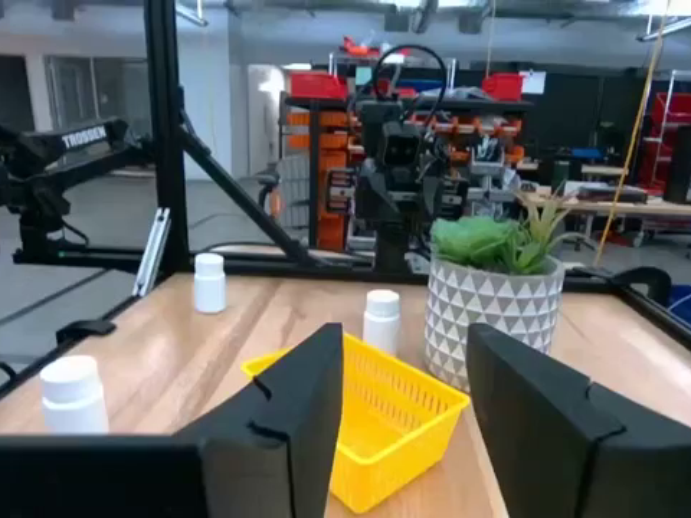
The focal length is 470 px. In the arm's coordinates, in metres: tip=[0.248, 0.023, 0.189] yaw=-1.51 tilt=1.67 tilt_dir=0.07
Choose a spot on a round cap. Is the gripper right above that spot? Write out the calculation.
Round cap: at (69, 376)
Where the gripper would land: below the image
Offset right in the image ≈ -0.214 m
Offset up in the image ≈ 0.194 m
Image right, in the arm's axes = (cos(yaw), sin(yaw)) = (cos(-1.51), sin(-1.51)) = (0.061, -0.998)
Image up, in the arm's axes = (-sin(yaw), cos(yaw)) = (0.998, 0.061)
Move = offset right · image right + offset up · image up = -0.214 · (0.061, -0.998) + 0.194 · (0.998, 0.061) = (0.181, 0.225) m
Target = tip + move = (0.248, 0.023) + (0.181, 0.225) = (0.429, 0.248) m
Distance to move = √(0.181² + 0.225²) = 0.289 m
Lined up (within 0.02 m)? 0.289 ≥ 0.02, so no
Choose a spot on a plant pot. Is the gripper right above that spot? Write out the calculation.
Plant pot: at (504, 301)
Where the gripper would land: below the image
Offset right in the image ≈ 0.121 m
Offset up in the image ≈ 0.293 m
Image right, in the arm's axes = (cos(yaw), sin(yaw)) = (cos(-1.51), sin(-1.51)) = (0.061, -0.998)
Image up, in the arm's axes = (-sin(yaw), cos(yaw)) = (0.998, 0.061)
Move = offset right · image right + offset up · image up = 0.121 · (0.061, -0.998) + 0.293 · (0.998, 0.061) = (0.300, -0.103) m
Target = tip + move = (0.248, 0.023) + (0.300, -0.103) = (0.548, -0.080) m
Distance to move = √(0.300² + (-0.103)²) = 0.317 m
Lined up (within 0.02 m)? 0.317 ≥ 0.02, so no
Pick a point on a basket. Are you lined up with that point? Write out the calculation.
Basket: at (402, 407)
Where the gripper would land: below the image
Offset right in the image ≈ 0.030 m
Offset up in the image ≈ 0.244 m
Image right, in the arm's axes = (cos(yaw), sin(yaw)) = (cos(-1.51), sin(-1.51)) = (0.061, -0.998)
Image up, in the arm's axes = (-sin(yaw), cos(yaw)) = (0.998, 0.061)
Move = offset right · image right + offset up · image up = 0.030 · (0.061, -0.998) + 0.244 · (0.998, 0.061) = (0.245, -0.015) m
Target = tip + move = (0.248, 0.023) + (0.245, -0.015) = (0.493, 0.008) m
Distance to move = √(0.245² + (-0.015)²) = 0.245 m
Lined up (within 0.02 m)? 0.245 ≥ 0.02, so no
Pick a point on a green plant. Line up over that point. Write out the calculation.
Green plant: at (504, 246)
Where the gripper would land: below the image
Offset right in the image ≈ 0.126 m
Offset up in the image ≈ 0.325 m
Image right, in the arm's axes = (cos(yaw), sin(yaw)) = (cos(-1.51), sin(-1.51)) = (0.061, -0.998)
Image up, in the arm's axes = (-sin(yaw), cos(yaw)) = (0.998, 0.061)
Move = offset right · image right + offset up · image up = 0.126 · (0.061, -0.998) + 0.325 · (0.998, 0.061) = (0.332, -0.106) m
Target = tip + move = (0.248, 0.023) + (0.332, -0.106) = (0.580, -0.083) m
Distance to move = √(0.332² + (-0.106)²) = 0.349 m
Lined up before the move (within 0.02 m)? 0.349 ≥ 0.02, so no
